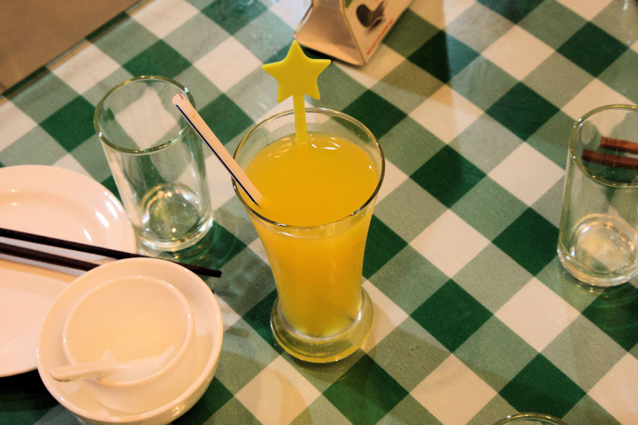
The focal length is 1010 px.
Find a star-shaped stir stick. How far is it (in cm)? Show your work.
Location: (297, 82)
Opposite edges: (295, 40), (301, 142)
Span in pixels = sqrt((301 - 295)^2 + (142 - 40)^2) = 102 px
Actual span ≈ 5.7 cm
Depth = focal length * actual span / span in pixels = 1010 * 5.7 / 102 = 56.4 cm
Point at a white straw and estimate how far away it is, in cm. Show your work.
Location: (215, 145)
Opposite edges: (175, 94), (259, 201)
Span in pixels = sqrt((259 - 175)^2 + (201 - 94)^2) = 136 px
Actual span ≈ 7.4 cm
Depth = focal length * actual span / span in pixels = 1010 * 7.4 / 136 = 55.0 cm
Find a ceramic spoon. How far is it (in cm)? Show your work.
Location: (111, 368)
Opposite edges: (50, 374), (168, 359)
Span in pixels = sqrt((168 - 50)^2 + (374 - 359)^2) = 119 px
Actual span ≈ 7.0 cm
Depth = focal length * actual span / span in pixels = 1010 * 7.0 / 119 = 59.4 cm
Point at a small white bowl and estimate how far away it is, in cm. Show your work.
Location: (131, 339)
Opposite edges: (108, 280), (161, 405)
Span in pixels = sqrt((161 - 108)^2 + (405 - 280)^2) = 136 px
Actual span ≈ 8.4 cm
Depth = focal length * actual span / span in pixels = 1010 * 8.4 / 136 = 62.4 cm
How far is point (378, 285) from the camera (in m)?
0.708
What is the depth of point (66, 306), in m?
0.626
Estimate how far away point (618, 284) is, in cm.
69.8
